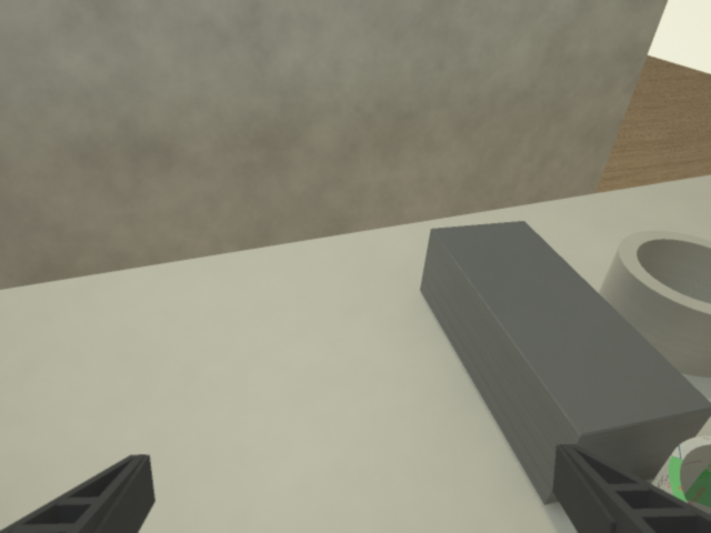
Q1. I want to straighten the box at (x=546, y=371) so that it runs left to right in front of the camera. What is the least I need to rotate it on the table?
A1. ~75°.

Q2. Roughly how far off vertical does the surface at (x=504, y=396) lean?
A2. ~0°.

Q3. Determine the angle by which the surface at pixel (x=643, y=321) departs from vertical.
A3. ~0°.

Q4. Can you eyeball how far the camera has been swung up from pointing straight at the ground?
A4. ~55°.

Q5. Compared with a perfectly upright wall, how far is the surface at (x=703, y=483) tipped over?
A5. ~1°.

